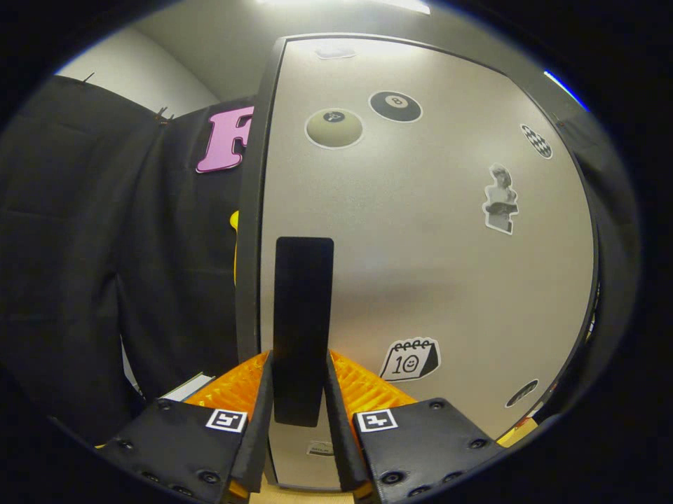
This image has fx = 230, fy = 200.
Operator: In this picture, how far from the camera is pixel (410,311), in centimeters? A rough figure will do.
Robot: Roughly 14cm from the viewpoint.
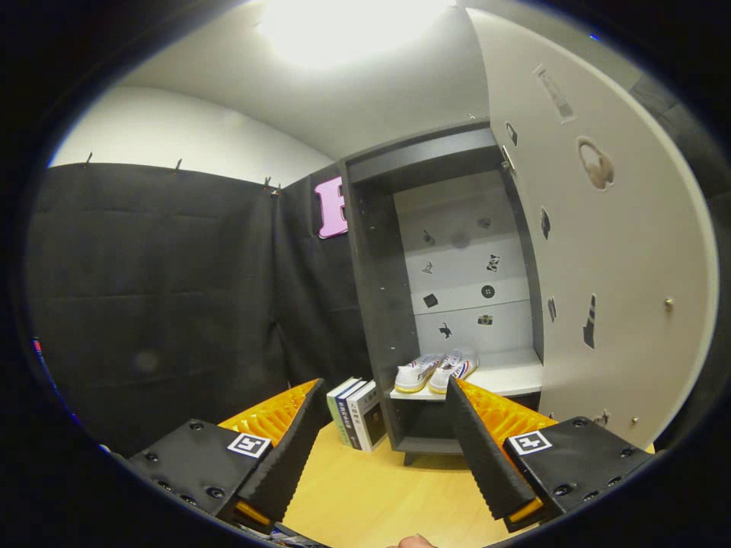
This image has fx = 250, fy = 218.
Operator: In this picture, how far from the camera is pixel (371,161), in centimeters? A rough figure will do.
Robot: Roughly 53cm from the viewpoint.
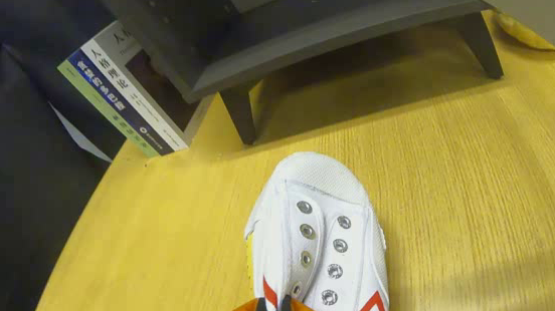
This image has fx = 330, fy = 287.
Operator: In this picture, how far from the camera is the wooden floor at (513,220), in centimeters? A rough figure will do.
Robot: Roughly 20cm from the viewpoint.
